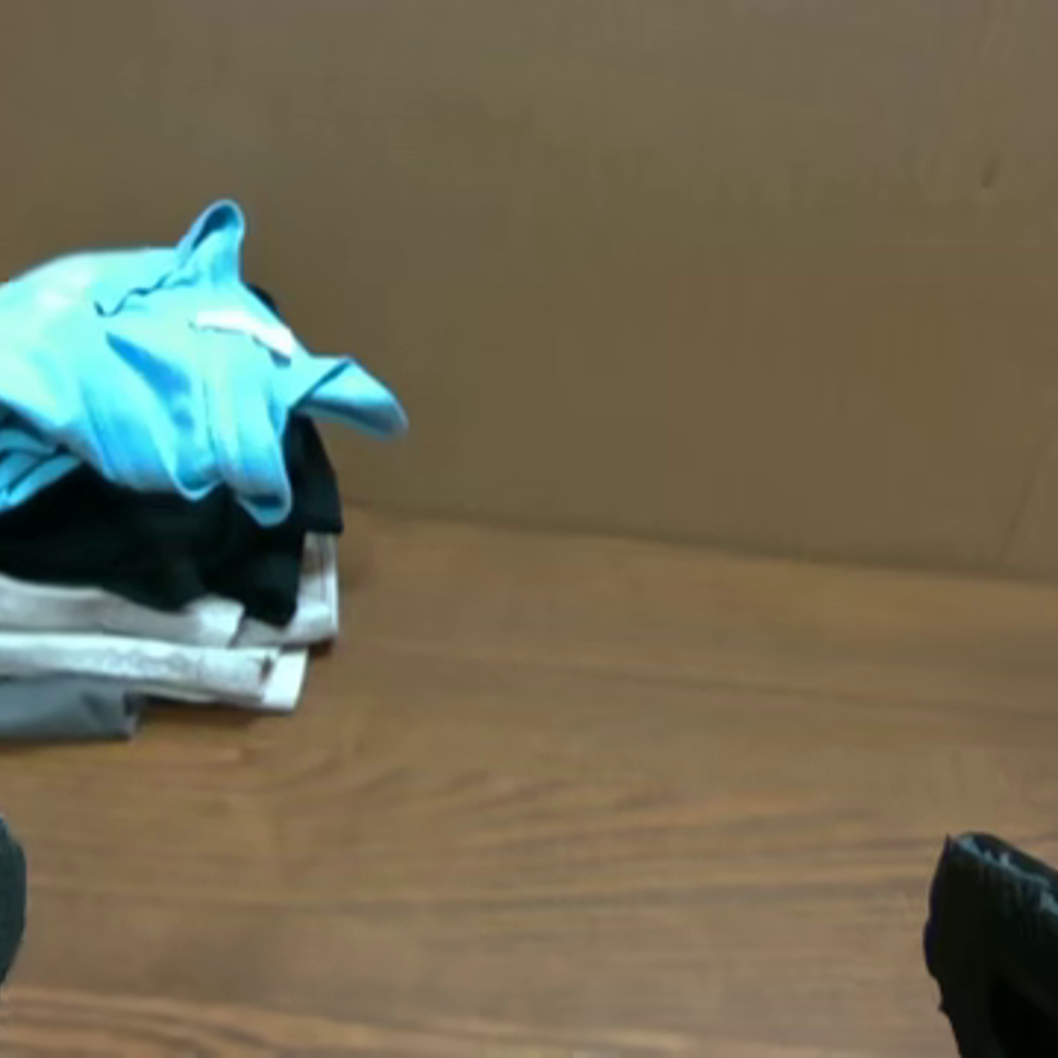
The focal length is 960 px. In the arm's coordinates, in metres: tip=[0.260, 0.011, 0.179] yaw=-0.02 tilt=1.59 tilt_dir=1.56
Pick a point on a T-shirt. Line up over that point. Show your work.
T-shirt: pixel (83, 383)
Spot straight below the gripper: below the image
Offset right in the image ≈ -0.154 m
Offset up in the image ≈ 0.295 m
Image right, in the arm's axes = (cos(yaw), sin(yaw)) = (cos(-0.02), sin(-0.02)) = (1.000, -0.020)
Image up, in the arm's axes = (-sin(yaw), cos(yaw)) = (0.020, 1.000)
Move = offset right × image right + offset up × image up = -0.154 × (1.000, -0.020) + 0.295 × (0.020, 1.000) = (-0.148, 0.298) m
Goal = tip + move = (0.260, 0.011) + (-0.148, 0.298) = (0.112, 0.309) m
Length of the move = √((-0.148)² + 0.298²) = 0.333 m
Lined up before moving (within 0.02 m)? 0.333 ≥ 0.02, so no
